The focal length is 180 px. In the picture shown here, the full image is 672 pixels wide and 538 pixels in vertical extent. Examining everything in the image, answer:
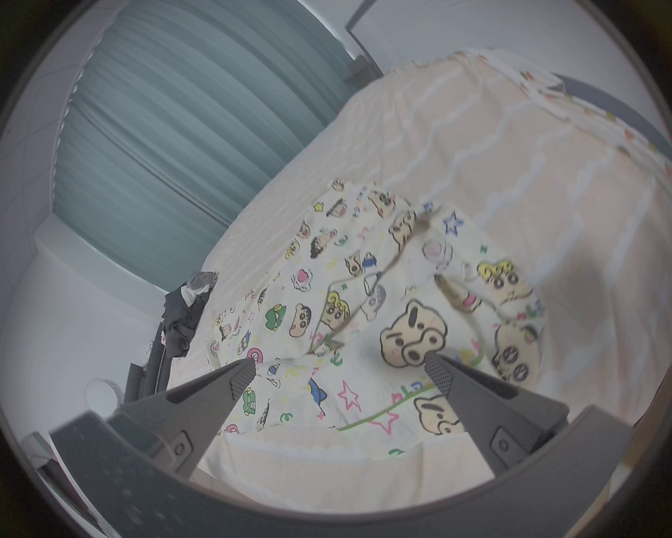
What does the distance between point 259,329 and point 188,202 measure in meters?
1.750

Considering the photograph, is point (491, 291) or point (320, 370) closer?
point (491, 291)

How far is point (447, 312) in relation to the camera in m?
0.116

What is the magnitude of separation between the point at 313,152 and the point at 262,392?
2.984ft

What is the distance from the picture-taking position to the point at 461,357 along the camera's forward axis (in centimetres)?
9.7

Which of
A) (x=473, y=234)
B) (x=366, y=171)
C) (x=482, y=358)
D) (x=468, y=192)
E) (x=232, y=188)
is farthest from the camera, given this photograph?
(x=232, y=188)

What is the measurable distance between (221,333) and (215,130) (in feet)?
4.875

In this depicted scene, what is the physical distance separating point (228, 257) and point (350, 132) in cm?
75.8

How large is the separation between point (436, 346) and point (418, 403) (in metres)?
0.043

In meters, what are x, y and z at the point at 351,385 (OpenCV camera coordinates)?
(0.014, 0.099, 0.138)

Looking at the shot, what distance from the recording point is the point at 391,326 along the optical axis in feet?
0.454

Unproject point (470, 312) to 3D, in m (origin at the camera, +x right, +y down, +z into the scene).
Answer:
(0.097, 0.031, 0.109)

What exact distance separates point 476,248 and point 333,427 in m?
0.219

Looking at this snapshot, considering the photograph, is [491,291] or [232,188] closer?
[491,291]

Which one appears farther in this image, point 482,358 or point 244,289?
point 244,289

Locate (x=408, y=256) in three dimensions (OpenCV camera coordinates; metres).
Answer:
(0.079, -0.014, 0.186)

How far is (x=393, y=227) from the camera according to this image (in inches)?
7.98

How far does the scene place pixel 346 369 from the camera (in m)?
0.147

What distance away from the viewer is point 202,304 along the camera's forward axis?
719mm

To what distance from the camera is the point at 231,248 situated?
33.72 inches

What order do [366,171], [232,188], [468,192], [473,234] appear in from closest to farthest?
1. [473,234]
2. [468,192]
3. [366,171]
4. [232,188]

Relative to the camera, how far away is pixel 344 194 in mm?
327

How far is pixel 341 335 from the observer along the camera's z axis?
203 millimetres
